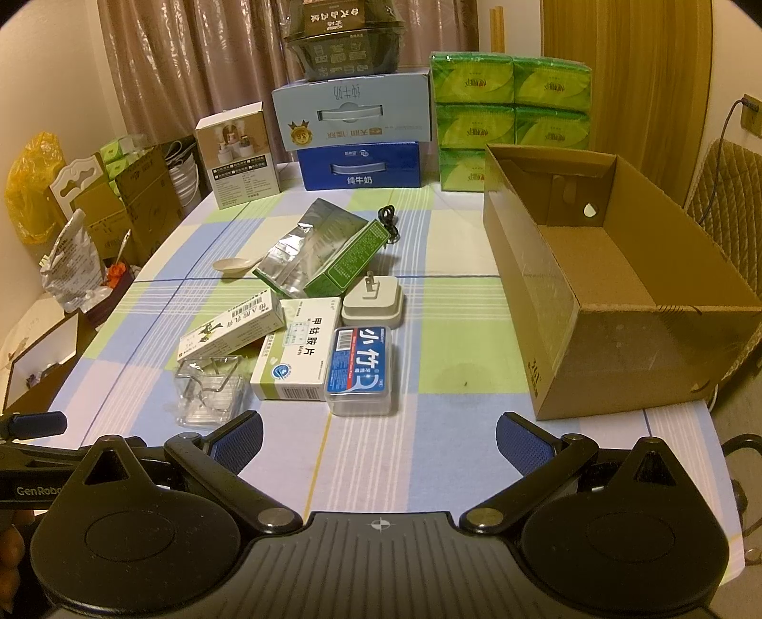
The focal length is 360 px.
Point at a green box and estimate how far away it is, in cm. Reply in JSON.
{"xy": [351, 258], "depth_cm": 39.7}
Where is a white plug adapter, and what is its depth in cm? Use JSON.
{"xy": [374, 304], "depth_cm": 37.2}
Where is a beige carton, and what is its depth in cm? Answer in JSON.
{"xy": [239, 158], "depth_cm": 59.0}
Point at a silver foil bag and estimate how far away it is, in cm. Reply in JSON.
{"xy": [305, 252], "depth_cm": 42.9}
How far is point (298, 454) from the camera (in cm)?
28.6
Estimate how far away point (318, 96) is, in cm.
51.3
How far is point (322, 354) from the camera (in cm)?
33.1
